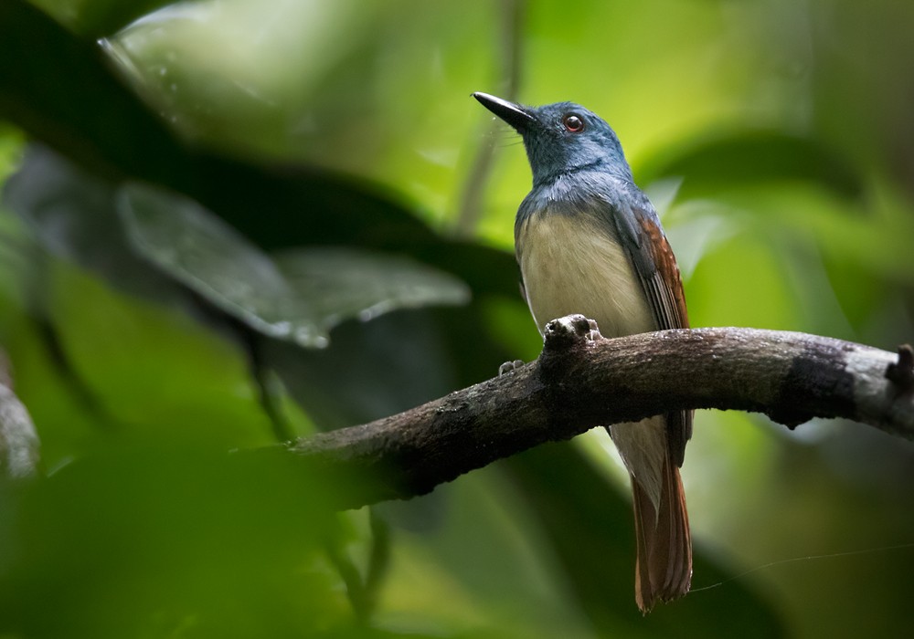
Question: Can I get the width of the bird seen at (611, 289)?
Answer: Around 49 millimetres.

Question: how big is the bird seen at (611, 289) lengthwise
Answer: Around 165 millimetres.

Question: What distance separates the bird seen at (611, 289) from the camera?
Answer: Around 452 millimetres.

